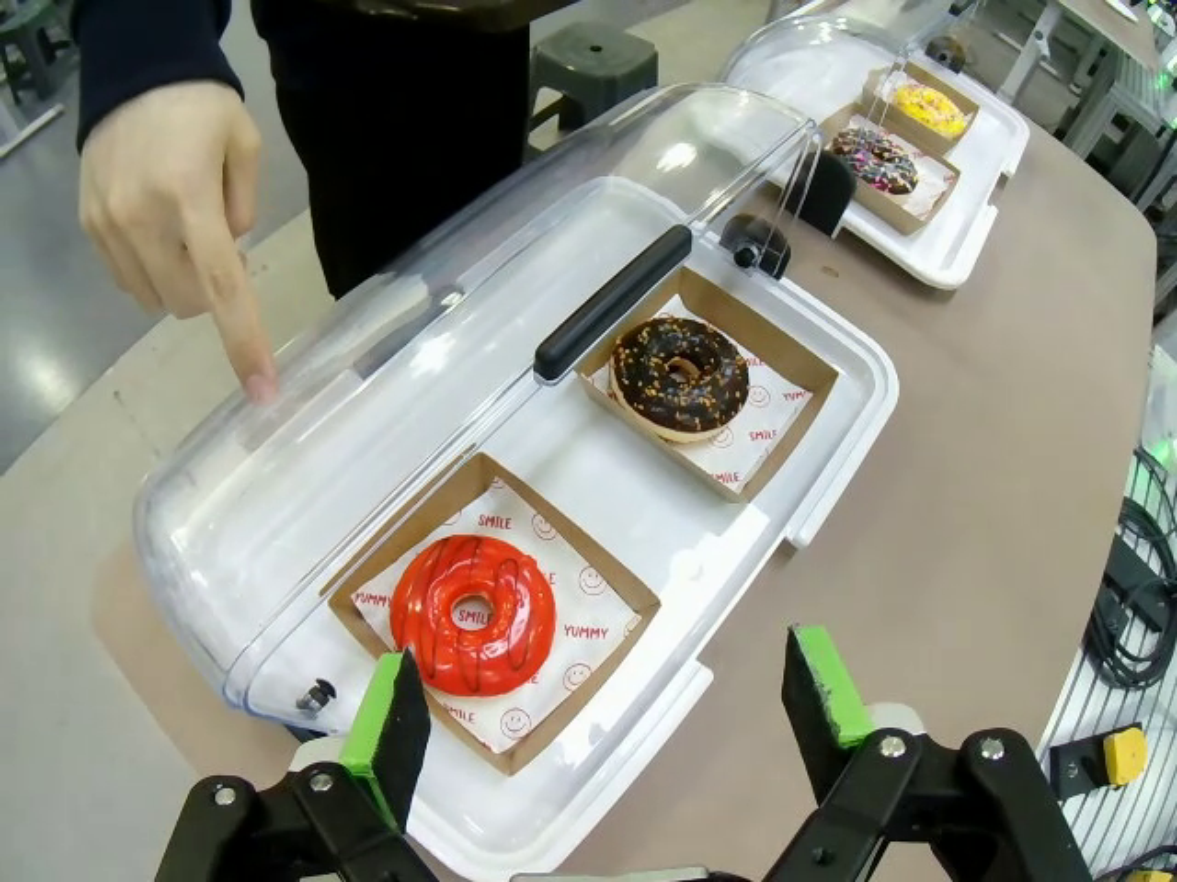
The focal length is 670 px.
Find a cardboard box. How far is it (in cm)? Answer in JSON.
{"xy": [705, 298], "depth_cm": 48.3}
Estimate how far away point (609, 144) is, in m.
0.331
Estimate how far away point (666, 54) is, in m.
2.099
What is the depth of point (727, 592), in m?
0.395
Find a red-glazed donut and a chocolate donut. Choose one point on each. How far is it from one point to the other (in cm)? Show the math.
Red-glazed donut: at (491, 660), depth ≈ 34.2 cm
Chocolate donut: at (675, 372), depth ≈ 43.7 cm
Difference across the image ≈ 19.8 cm
Depth difference = 43.7 - 34.2 = 9.5 cm
Straight-line distance = √(difference across the image² + depth difference²) = √(19.8² + 9.5²) = 22.0 cm
